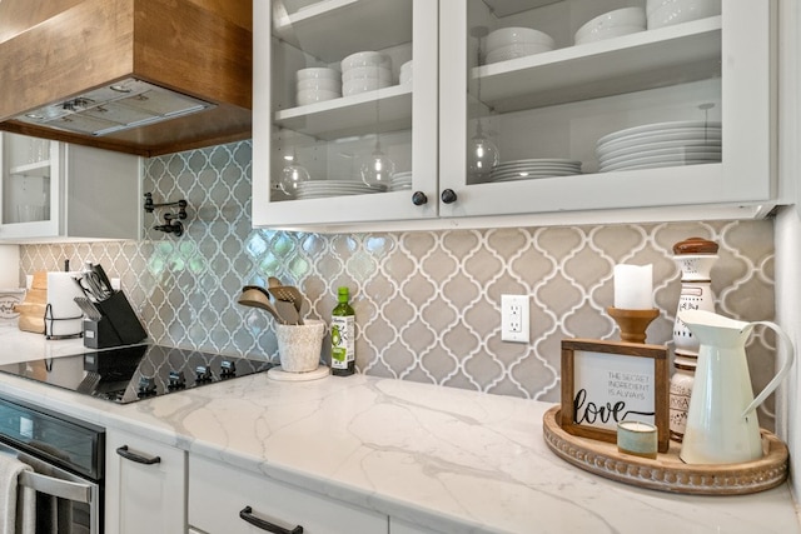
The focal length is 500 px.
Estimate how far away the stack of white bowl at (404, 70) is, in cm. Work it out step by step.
Opposite edges: (405, 62), (405, 84)
True size ≈ 5.2 cm
Size in pixels = 84 - 62 = 22 px
Depth = focal length × true size / size in pixels = 500 × 5.2 / 22 = 118.2 cm
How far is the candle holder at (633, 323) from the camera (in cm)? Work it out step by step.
Opposite edges: (607, 312), (659, 312)
True size ≈ 10.2 cm
Size in pixels = 659 - 607 = 52 px
Depth = focal length × true size / size in pixels = 500 × 10.2 / 52 = 98.1 cm
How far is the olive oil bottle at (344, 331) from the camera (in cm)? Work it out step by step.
Opposite edges: (343, 286), (342, 376)
True size ≈ 27.8 cm
Size in pixels = √((343 - 342)² + (376 - 286)²) = 90 px
Depth = focal length × true size / size in pixels = 500 × 27.8 / 90 = 154.4 cm
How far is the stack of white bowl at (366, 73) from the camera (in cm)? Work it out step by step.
Opposite edges: (340, 73), (392, 73)
True size ≈ 12.9 cm
Size in pixels = 392 - 340 = 52 px
Depth = focal length × true size / size in pixels = 500 × 12.9 / 52 = 124.0 cm
